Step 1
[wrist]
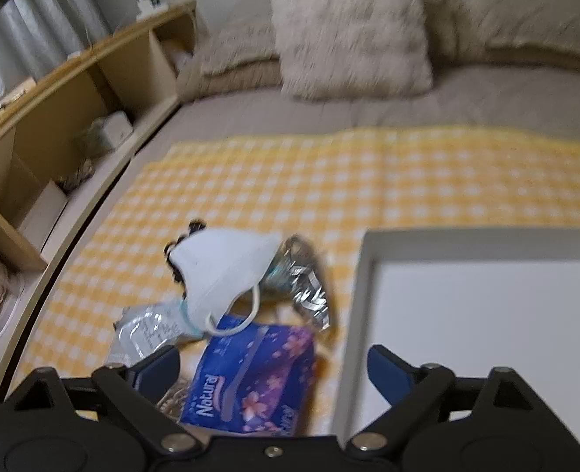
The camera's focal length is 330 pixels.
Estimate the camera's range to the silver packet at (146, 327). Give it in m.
Somewhere near 0.340 meters.
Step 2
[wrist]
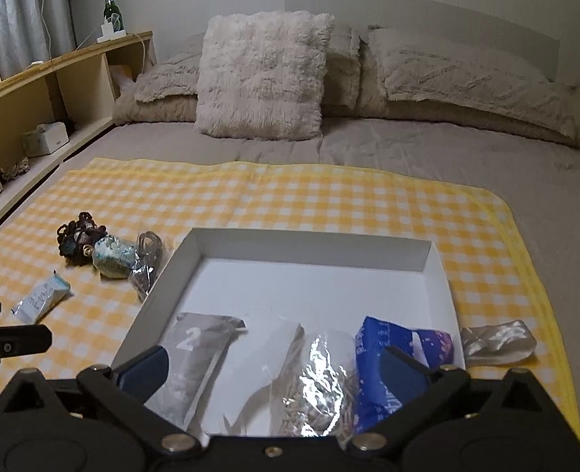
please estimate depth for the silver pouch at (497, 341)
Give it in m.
0.288 meters from the camera.
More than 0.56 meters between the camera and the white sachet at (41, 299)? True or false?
False.
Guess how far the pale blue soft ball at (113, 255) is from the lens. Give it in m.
That's 0.408 meters.
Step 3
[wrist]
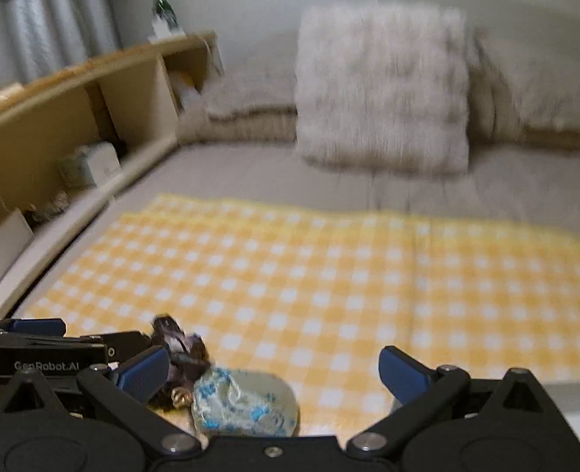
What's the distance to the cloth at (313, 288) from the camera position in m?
Depth: 0.377 meters.
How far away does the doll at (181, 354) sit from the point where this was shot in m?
About 0.262 meters.
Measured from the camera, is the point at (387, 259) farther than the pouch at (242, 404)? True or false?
True.
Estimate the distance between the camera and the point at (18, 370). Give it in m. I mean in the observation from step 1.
0.356 meters or so.
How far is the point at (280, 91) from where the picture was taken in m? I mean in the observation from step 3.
Looks like 0.697 meters.
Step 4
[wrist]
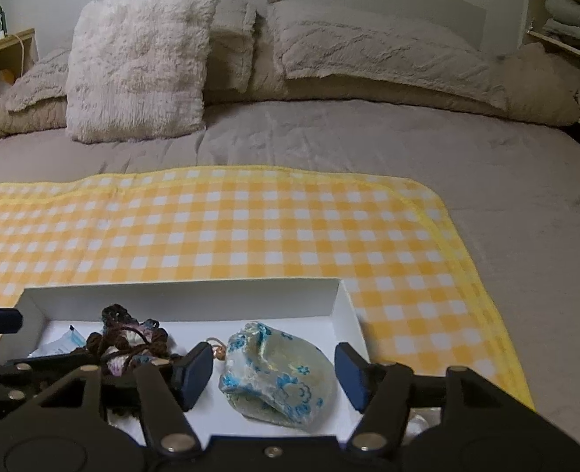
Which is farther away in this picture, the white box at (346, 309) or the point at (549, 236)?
The point at (549, 236) is the more distant one.
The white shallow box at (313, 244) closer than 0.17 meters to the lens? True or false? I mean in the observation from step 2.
False.
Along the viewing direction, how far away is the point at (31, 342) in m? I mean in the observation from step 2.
It's about 0.149 meters away.
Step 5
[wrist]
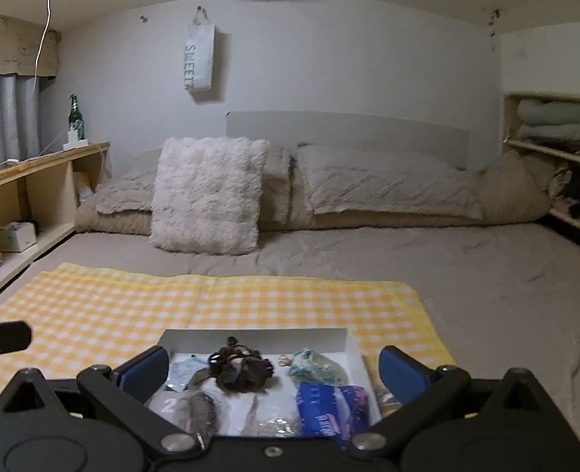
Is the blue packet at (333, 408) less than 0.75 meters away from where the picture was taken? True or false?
True.
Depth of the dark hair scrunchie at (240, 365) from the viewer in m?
It's about 0.437 meters away.
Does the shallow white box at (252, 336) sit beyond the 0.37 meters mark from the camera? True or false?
True.
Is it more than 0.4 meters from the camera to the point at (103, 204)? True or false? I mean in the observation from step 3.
True.
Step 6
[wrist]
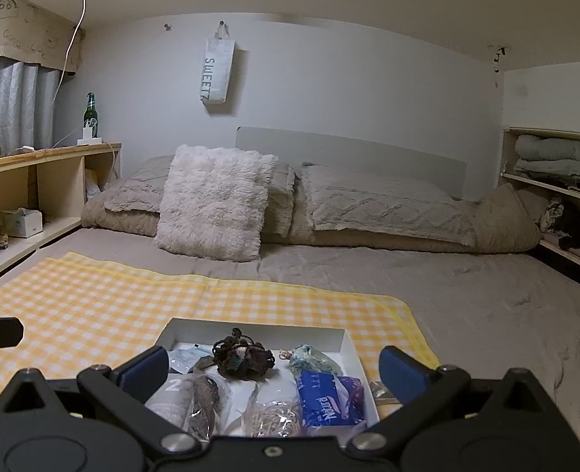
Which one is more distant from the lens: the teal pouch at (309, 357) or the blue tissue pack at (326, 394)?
The teal pouch, I'd say.
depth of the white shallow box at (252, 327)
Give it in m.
It's 0.551 meters away.
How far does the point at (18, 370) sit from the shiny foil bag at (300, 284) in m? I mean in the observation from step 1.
The distance is about 0.477 meters.
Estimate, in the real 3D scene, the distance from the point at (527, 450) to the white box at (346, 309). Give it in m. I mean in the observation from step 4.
Somewhere around 0.220 meters.
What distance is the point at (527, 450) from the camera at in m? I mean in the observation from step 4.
I'd say 0.041 meters.
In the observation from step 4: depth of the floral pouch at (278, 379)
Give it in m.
Close to 0.207 meters.
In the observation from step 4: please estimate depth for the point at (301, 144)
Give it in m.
About 0.577 meters from the camera.
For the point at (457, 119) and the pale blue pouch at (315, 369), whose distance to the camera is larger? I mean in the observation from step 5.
That's the point at (457, 119).
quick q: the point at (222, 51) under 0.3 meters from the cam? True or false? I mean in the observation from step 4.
False.
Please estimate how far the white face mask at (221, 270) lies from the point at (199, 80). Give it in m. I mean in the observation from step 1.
Close to 0.710 meters.
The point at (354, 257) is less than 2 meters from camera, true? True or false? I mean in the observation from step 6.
True.
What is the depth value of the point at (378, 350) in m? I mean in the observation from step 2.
I'd estimate 0.245 meters.
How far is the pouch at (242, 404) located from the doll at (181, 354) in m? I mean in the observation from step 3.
roughly 0.074 meters
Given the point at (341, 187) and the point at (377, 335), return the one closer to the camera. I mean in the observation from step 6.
That would be the point at (377, 335).
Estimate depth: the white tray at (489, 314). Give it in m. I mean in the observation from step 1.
I'd estimate 0.272 meters.
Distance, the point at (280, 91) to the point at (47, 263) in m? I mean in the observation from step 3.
Straight line: 0.600 meters.
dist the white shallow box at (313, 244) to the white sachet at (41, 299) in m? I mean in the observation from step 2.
They're about 0.392 meters apart.
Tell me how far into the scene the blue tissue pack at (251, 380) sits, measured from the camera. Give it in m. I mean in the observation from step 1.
Roughly 0.232 meters from the viewpoint.
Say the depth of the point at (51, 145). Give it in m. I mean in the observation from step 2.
Maybe 0.767 meters.
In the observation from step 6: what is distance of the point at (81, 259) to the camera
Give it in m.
It's about 0.800 meters away.
